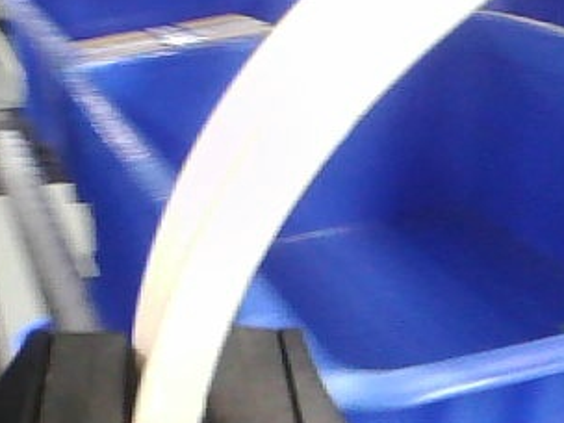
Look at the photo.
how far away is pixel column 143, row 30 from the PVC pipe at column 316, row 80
96.9 cm.

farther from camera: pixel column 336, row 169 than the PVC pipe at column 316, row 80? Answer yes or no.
Yes.

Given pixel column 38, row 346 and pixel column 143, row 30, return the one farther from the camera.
Pixel column 143, row 30.

